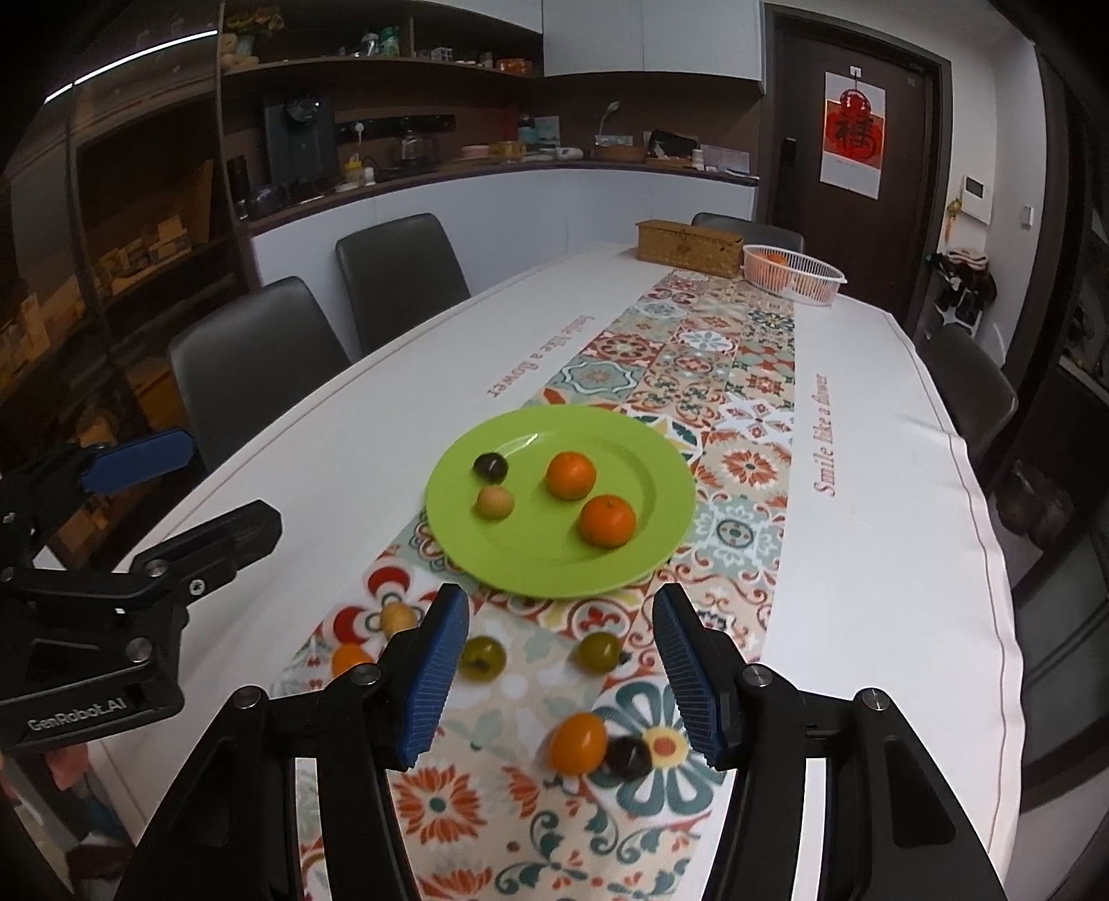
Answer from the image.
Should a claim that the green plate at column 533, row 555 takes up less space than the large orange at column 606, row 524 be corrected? Yes.
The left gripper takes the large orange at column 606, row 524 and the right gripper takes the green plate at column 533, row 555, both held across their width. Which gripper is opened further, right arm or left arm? Right arm.
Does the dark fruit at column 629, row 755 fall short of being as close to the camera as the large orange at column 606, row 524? No.
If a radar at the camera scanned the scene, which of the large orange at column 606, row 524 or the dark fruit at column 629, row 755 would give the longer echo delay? The large orange.
